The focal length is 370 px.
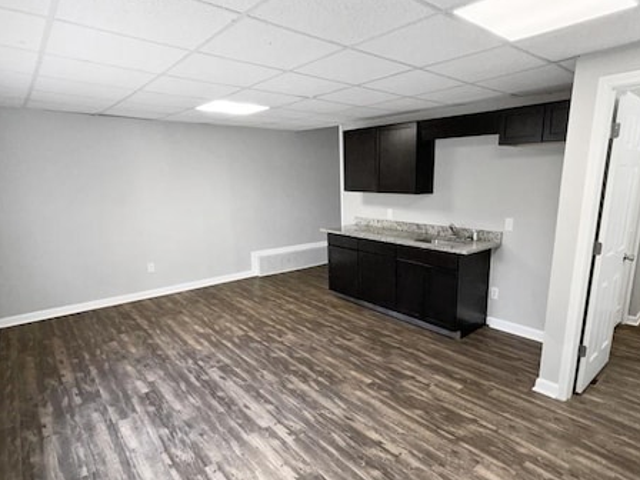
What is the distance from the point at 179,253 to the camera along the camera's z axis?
18.2 feet

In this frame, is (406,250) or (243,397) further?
(406,250)

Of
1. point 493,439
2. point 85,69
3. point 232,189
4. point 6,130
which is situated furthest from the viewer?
point 232,189

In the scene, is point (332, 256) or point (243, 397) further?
point (332, 256)

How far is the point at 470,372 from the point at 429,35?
2500 millimetres

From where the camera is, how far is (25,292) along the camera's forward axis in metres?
4.53

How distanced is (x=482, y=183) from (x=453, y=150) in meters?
0.52

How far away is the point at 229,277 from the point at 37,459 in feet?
12.4

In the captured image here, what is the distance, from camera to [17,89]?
3400 mm

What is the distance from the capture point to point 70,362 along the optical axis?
352 centimetres

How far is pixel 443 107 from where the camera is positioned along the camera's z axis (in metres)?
3.98

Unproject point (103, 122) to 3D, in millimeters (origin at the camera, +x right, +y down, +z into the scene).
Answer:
(-2519, -1375, 4837)

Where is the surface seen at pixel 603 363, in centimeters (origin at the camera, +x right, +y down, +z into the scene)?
(245, 107, 280)

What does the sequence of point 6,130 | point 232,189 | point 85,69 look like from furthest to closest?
point 232,189 → point 6,130 → point 85,69

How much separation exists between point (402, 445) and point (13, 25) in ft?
9.83

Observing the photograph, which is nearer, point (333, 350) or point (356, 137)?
point (333, 350)

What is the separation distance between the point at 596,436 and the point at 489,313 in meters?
1.81

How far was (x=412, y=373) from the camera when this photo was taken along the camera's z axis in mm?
2946

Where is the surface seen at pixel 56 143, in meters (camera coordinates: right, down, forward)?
(-2.89, -1.05, 4.59)

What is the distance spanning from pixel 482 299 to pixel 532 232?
871 millimetres

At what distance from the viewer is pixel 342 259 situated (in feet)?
16.0

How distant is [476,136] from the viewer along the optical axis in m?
3.71

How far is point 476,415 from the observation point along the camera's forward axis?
2356mm
